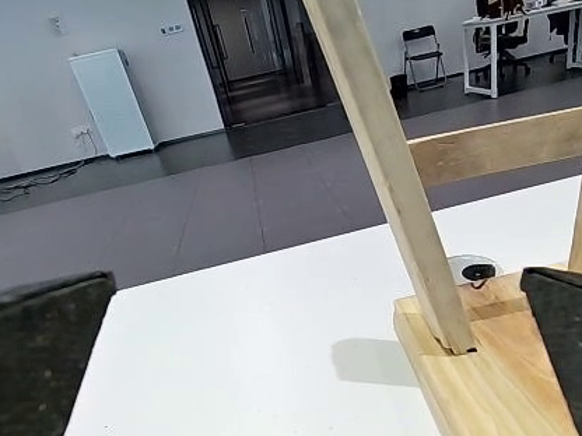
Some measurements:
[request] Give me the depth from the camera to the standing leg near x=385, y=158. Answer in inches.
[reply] Approximately 8.6 in.
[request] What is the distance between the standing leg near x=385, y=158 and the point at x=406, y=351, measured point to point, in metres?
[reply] Approximately 0.149 m.
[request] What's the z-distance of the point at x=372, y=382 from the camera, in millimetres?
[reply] Approximately 275 mm.
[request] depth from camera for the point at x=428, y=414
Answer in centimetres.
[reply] Approximately 23.5 cm.
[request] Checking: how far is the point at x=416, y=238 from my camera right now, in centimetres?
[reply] Approximately 22.7 cm.
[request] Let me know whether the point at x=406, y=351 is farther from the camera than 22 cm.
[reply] Yes.
